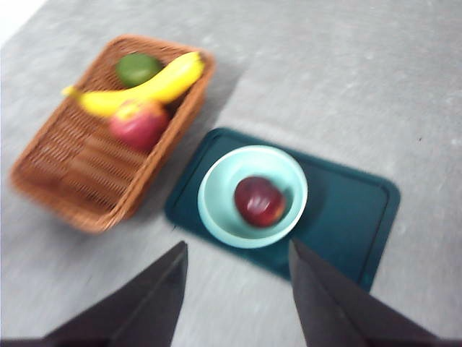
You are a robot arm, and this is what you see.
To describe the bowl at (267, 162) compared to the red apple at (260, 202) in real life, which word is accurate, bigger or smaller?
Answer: Bigger.
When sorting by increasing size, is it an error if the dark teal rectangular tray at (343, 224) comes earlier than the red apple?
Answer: Yes.
